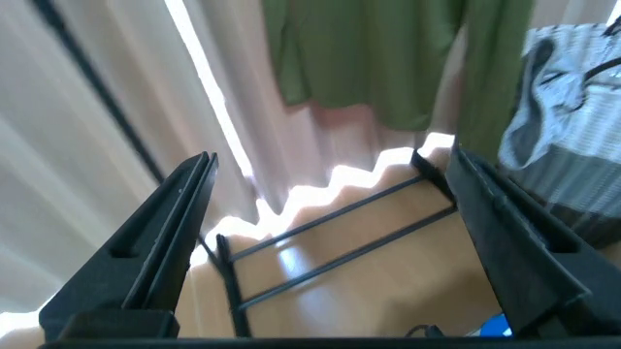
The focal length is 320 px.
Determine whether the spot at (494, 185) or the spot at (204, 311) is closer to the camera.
The spot at (494, 185)
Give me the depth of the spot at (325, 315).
853mm
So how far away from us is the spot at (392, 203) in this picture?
1062mm
